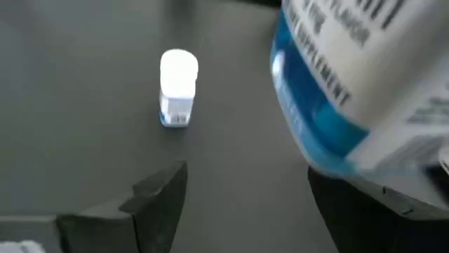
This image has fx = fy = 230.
[request] Does the end effector have to travel left to line up with the white bottle at pixel <178, 60>?
[reply] Yep
[request] How far in the gripper's pointing direction does the white bottle at pixel <178, 60> lie beyond the fingertips? No need to be exact. Reply in plain English.
[reply] Roughly 157 mm.
[request] how about the white bottle at pixel <178, 60>, up or down from the gripper's centerline in the gripper cam? Reply in plain English.
[reply] It has to go up to point at the white bottle at pixel <178, 60>.
